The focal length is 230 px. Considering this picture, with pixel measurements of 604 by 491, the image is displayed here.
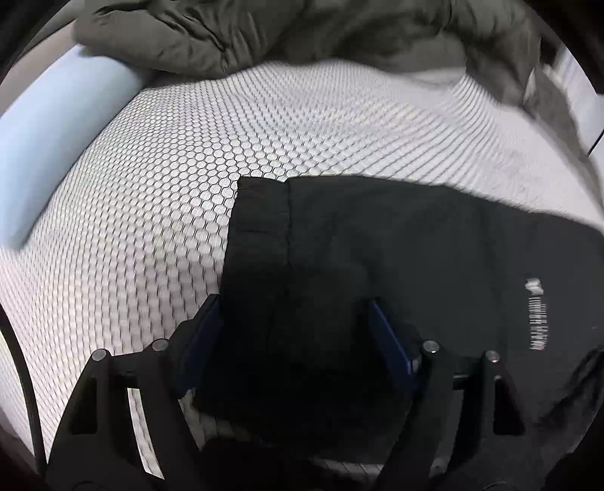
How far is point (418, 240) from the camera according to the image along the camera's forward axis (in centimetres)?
13.9

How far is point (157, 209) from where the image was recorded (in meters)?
0.152

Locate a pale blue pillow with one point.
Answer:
(56, 125)

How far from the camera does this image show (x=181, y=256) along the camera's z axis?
0.137 meters

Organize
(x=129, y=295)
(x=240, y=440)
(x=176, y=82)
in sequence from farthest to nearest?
(x=176, y=82), (x=129, y=295), (x=240, y=440)

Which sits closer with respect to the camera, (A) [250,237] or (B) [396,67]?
(A) [250,237]

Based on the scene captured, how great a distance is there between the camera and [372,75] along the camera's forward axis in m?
0.263

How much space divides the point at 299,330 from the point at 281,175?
107 millimetres

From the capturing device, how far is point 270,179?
159 mm

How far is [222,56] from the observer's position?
25.1 cm

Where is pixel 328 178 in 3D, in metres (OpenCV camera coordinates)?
(0.024, -0.047, 0.159)

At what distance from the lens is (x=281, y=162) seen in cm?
17.0

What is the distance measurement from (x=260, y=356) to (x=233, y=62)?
1.210ft

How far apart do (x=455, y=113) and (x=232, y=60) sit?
33.5 centimetres

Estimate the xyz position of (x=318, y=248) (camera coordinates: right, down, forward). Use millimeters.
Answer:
(13, 2, 134)

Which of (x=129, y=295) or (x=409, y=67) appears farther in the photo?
(x=409, y=67)

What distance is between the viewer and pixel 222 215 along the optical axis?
150mm

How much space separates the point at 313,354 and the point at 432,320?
74 millimetres
